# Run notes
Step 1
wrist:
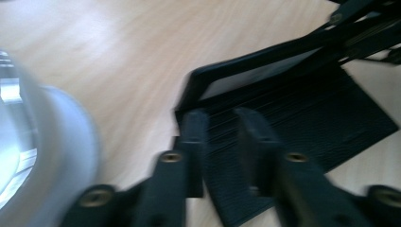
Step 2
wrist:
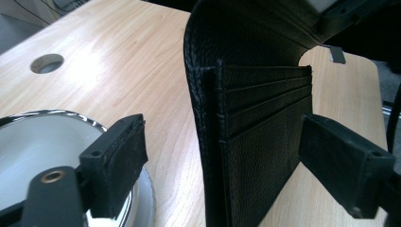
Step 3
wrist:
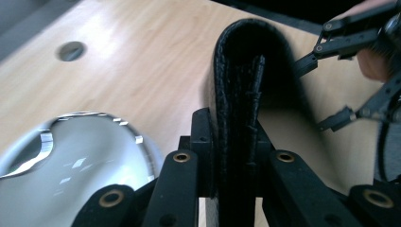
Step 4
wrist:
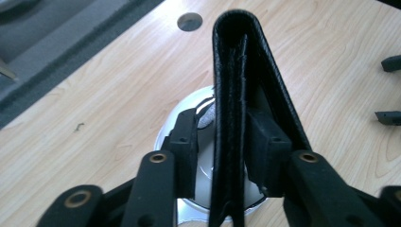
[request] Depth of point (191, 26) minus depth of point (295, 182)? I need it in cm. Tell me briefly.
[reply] Around 32.1cm, I think.
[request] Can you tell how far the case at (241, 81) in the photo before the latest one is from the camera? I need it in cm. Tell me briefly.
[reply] Estimated at 8.6cm.
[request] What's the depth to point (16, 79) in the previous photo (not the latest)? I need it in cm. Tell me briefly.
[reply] About 33.7cm.
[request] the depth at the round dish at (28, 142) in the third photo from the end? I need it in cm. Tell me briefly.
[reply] I'd say 15.0cm.
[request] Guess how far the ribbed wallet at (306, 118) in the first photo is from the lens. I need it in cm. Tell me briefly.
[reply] The camera is 19.6cm from the ribbed wallet at (306, 118) in the first photo.
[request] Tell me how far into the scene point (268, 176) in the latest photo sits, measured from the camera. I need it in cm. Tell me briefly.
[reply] Approximately 7.7cm.
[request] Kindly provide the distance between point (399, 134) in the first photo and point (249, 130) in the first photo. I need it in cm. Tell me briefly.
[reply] About 20.7cm.
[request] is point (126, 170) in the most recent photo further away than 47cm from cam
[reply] No.
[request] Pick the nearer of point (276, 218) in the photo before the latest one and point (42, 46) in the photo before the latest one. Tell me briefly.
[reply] Point (276, 218) in the photo before the latest one is closer.
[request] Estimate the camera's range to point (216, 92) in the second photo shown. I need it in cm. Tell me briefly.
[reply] 7.2cm or so.
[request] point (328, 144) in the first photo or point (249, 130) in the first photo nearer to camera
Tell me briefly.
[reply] Pretty sure it's point (249, 130) in the first photo.
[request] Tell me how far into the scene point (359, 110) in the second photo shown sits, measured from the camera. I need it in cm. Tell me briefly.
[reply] Point (359, 110) in the second photo shown sits about 29.7cm away.
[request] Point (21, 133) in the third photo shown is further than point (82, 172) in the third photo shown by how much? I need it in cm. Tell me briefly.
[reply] 5.3cm behind.
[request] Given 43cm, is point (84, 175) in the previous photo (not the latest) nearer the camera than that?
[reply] Yes.
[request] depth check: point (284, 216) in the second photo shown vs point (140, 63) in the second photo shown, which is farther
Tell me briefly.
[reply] That's point (140, 63) in the second photo shown.
